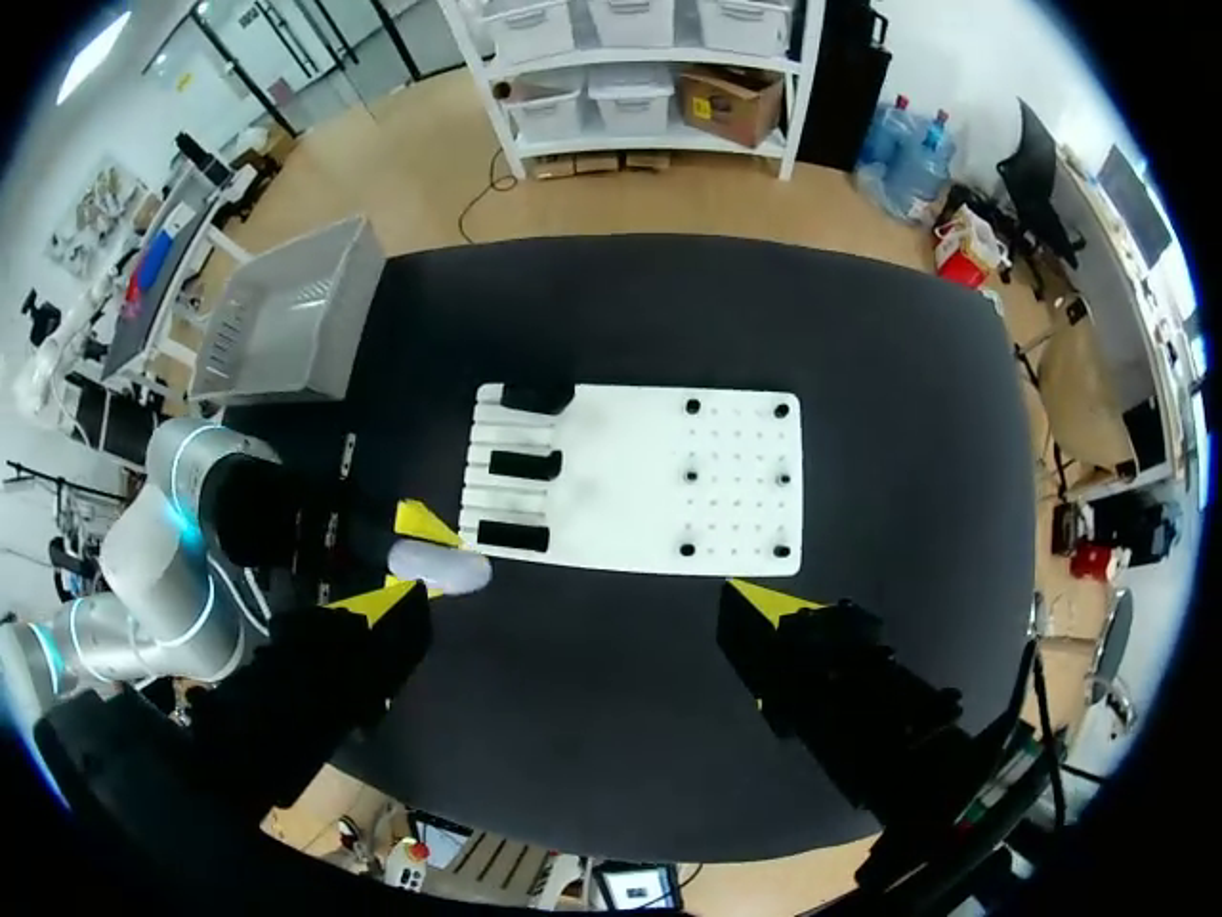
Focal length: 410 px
(1) How much distance lies between the case at pixel (442, 558) and the board at pixel (726, 480), point to point, in centimeters?
Solution: Approximately 23.0 cm.
(2) how wide the board is, in centimeters?
Solution: Approximately 15.8 cm.
